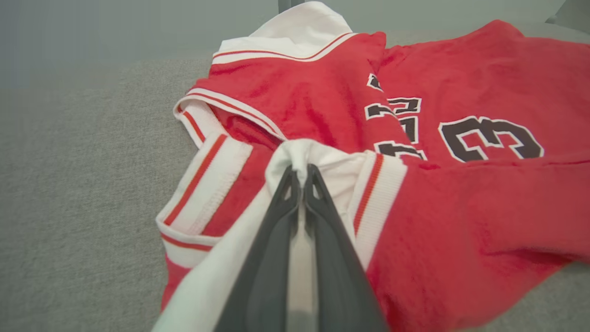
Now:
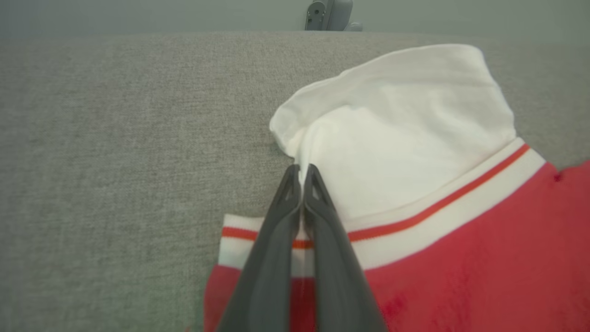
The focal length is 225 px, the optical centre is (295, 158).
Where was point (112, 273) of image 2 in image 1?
[150, 134]
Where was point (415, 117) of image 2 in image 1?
[307, 58]
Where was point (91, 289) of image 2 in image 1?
[140, 140]
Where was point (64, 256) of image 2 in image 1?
[126, 131]
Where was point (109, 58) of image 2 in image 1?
[139, 63]
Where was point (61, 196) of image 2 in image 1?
[123, 113]
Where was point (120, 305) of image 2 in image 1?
[154, 143]
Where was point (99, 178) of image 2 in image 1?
[141, 105]
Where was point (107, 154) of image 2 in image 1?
[144, 97]
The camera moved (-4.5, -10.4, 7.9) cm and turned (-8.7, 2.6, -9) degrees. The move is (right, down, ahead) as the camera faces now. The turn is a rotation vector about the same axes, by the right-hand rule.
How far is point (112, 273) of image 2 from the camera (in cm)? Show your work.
In image 1: (150, 134)
Lens distortion: too large to triangulate
Depth by eye ≈ 7.9 cm
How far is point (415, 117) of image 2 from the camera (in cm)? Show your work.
In image 1: (307, 58)
Lens distortion: small
Corrected for the turn = (307, 58) rotated by (8.7, -2.6, 9) degrees = (317, 17)
Shift in y = 17 − 117 = -100 px
Pixels from centre = 17 − 158 = -141 px
Depth = (focal length × move down − pixels from centre × move ahead) ÷ shift = (225 × (-10.4) − (-141) × 7.9) ÷ (-100) = (-2340 − (-1113.9)) ÷ (-100) = -1226.1 ÷ (-100) = 12.3 cm
